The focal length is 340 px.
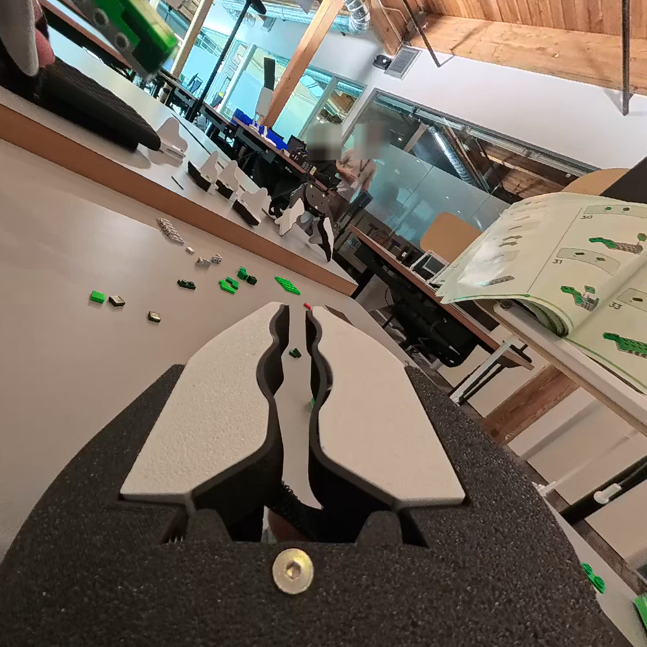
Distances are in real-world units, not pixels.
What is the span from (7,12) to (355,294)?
8.123ft

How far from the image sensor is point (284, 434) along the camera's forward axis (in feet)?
0.783

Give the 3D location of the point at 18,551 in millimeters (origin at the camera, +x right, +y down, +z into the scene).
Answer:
(-49, 36, 50)

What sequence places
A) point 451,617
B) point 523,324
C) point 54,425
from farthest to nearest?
point 523,324 → point 54,425 → point 451,617

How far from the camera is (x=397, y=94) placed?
5.192 meters

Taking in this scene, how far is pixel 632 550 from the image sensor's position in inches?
111.72

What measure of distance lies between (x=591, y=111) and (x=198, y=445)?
486.9 cm

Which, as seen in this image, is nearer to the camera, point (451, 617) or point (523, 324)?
point (451, 617)

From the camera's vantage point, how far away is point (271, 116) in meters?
4.887

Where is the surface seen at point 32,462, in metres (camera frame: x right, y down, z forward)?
(-0.115, 0.055, 0.124)

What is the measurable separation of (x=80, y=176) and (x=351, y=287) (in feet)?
1.682

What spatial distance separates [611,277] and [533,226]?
0.369 feet

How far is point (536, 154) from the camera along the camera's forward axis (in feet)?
12.827

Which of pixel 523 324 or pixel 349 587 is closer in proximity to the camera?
pixel 349 587

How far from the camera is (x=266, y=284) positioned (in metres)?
0.476

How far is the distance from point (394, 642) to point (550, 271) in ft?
1.361

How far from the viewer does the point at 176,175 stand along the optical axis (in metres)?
0.510

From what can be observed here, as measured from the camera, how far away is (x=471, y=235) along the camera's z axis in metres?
1.913

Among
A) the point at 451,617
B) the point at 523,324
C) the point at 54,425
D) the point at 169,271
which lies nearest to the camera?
the point at 451,617

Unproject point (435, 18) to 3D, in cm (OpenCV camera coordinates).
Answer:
(146.9, -414.5, 495.9)

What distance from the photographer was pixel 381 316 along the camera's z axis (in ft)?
14.122

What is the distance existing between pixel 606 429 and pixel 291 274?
360.0 centimetres

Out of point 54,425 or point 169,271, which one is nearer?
point 54,425
